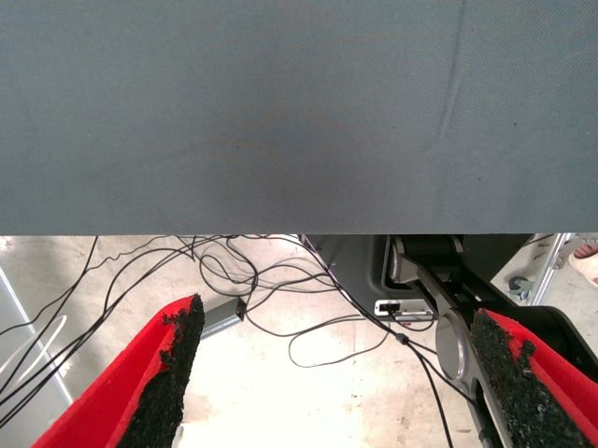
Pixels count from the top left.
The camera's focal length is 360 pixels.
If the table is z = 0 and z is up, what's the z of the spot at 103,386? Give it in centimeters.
18.2 cm
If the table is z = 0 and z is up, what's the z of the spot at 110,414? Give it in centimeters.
18.6 cm
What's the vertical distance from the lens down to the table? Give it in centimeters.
22.3 cm
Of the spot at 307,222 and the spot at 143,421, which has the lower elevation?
the spot at 307,222
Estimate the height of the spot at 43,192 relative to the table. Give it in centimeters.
0.0 cm
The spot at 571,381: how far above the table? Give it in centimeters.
18.0 cm
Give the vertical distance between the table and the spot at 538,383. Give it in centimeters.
17.9 cm
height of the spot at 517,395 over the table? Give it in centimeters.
17.6 cm
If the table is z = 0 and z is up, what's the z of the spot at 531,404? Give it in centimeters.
18.0 cm
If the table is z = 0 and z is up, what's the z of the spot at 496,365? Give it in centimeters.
16.6 cm
